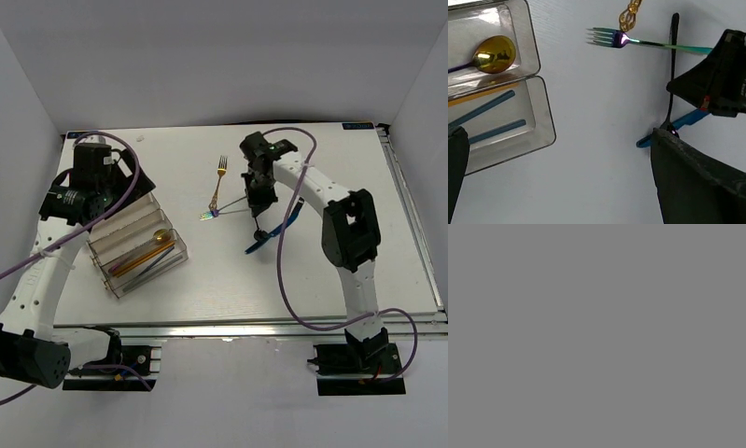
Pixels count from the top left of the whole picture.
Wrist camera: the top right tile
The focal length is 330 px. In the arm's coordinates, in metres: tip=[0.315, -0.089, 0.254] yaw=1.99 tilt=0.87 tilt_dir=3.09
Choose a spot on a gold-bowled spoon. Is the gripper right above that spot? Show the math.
Gold-bowled spoon: at (494, 55)
Where the gripper would land: (462, 86)
Offset right in the picture: about 0.034 m
Offset up in the picture: about 0.034 m
Picture right, in the arm's axes = (cos(yaw), sin(yaw)) = (cos(1.99), sin(1.99)) = (-0.407, 0.913)
Picture up, in the arm's axes = (-sin(yaw), cos(yaw)) = (-0.913, -0.407)
Move = offset right * picture right + offset up * picture up = 0.034 * (-0.407, 0.913) + 0.034 * (-0.913, -0.407) = (-0.045, 0.017) m
Goal = tip + move = (0.315, -0.089) + (-0.045, 0.017) = (0.270, -0.072) m
Length of the move = sqrt((-0.045)^2 + 0.017^2) = 0.048 m
Lined up (within 0.02 m)? 0.048 >= 0.02, so no
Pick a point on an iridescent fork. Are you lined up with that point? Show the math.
Iridescent fork: at (643, 43)
Where the gripper would land: (462, 86)
Offset right in the picture: about 0.244 m
Offset up in the picture: about 0.051 m
Picture right, in the arm's axes = (cos(yaw), sin(yaw)) = (cos(1.99), sin(1.99)) = (-0.407, 0.913)
Picture up, in the arm's axes = (-sin(yaw), cos(yaw)) = (-0.913, -0.407)
Move = offset right * picture right + offset up * picture up = 0.244 * (-0.407, 0.913) + 0.051 * (-0.913, -0.407) = (-0.146, 0.202) m
Goal = tip + move = (0.315, -0.089) + (-0.146, 0.202) = (0.169, 0.113) m
Length of the move = sqrt((-0.146)^2 + 0.202^2) = 0.249 m
Lined up (within 0.02 m)? 0.249 >= 0.02, so no
